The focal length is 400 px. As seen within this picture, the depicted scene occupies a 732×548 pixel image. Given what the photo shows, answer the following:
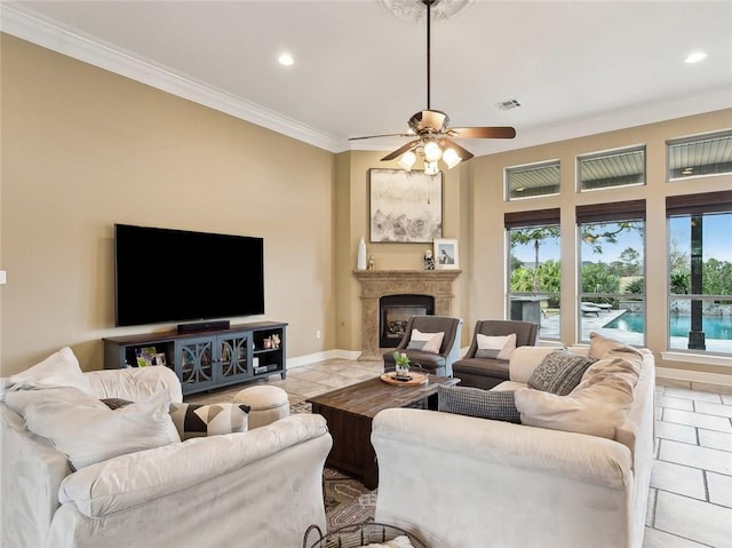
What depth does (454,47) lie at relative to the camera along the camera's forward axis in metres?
3.92

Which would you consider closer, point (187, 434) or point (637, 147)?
point (187, 434)

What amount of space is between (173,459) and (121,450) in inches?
7.5

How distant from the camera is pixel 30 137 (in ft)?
11.7

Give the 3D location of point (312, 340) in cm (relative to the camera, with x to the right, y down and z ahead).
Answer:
(-85, 106, 637)

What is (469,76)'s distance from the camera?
4.49 meters

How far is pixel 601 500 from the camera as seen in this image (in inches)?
52.0

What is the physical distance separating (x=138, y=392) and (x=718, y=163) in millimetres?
6689

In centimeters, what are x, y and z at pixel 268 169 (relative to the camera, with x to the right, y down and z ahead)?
(-139, -148, 568)

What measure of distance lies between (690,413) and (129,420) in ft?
16.0

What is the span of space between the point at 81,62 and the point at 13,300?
2.34 meters

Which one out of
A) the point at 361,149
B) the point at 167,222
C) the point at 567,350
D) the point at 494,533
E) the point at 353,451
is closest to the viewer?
the point at 494,533

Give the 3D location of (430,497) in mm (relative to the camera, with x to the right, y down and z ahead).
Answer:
(265, 916, 1639)

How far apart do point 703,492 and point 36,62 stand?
6173 mm

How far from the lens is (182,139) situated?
468cm

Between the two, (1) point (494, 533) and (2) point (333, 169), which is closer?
(1) point (494, 533)

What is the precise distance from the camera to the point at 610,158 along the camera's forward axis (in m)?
5.73

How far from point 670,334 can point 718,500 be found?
3.41 m

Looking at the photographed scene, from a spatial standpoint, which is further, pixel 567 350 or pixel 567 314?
pixel 567 314

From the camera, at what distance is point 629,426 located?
1.55 m

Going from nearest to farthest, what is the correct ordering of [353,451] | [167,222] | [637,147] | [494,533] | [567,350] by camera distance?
[494,533]
[353,451]
[567,350]
[167,222]
[637,147]

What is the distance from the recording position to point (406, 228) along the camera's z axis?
660 centimetres

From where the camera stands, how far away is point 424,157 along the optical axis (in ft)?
10.7
